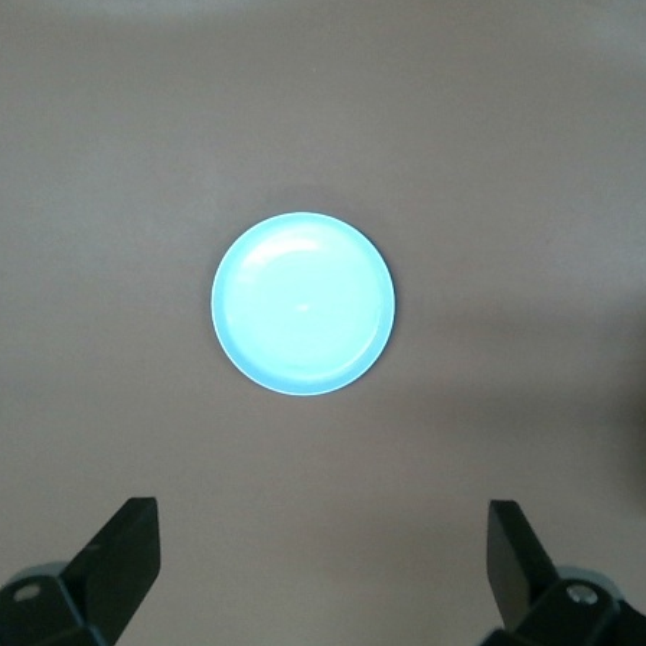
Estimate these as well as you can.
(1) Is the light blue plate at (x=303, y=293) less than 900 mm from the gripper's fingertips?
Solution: Yep.
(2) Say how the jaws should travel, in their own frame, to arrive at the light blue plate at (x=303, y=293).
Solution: 46 mm left, then 54 mm up, then 418 mm forward.
